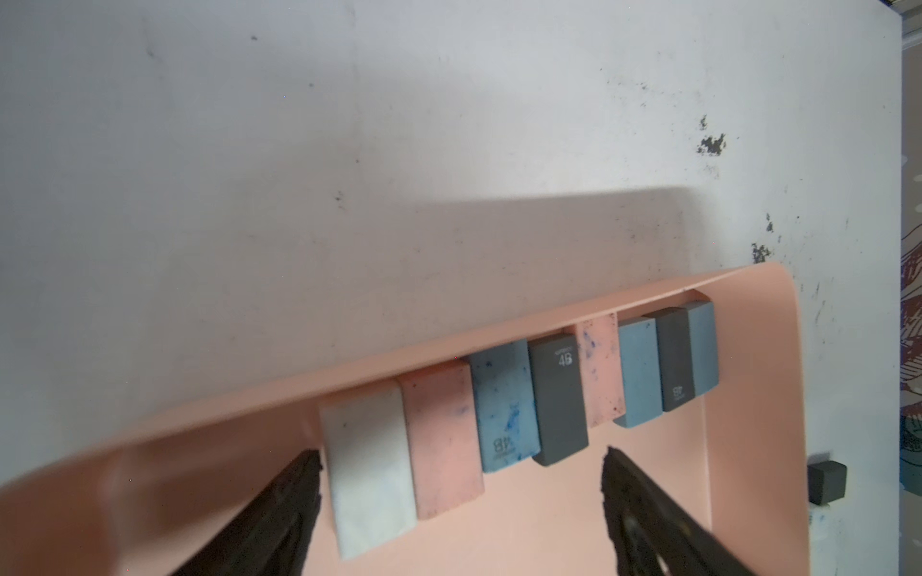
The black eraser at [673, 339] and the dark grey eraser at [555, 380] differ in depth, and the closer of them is the dark grey eraser.
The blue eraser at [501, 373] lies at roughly one hundred nineteen millimetres from the camera.
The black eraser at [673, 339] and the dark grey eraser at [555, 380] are seventy-six millimetres apart.
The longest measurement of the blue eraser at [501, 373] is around forty-one millimetres.
